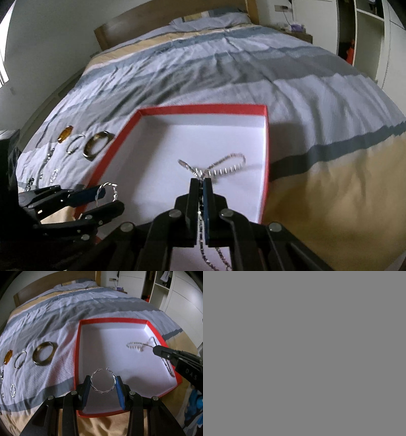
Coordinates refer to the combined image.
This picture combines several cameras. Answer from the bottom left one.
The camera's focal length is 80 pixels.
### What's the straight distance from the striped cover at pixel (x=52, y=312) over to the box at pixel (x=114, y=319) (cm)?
35.3 cm

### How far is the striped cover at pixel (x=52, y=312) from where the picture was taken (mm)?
328 mm

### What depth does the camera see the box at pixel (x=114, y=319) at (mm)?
198 mm

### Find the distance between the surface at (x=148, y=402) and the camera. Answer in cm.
6.0 cm

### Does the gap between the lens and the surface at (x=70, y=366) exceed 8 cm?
yes

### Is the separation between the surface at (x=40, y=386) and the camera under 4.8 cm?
no

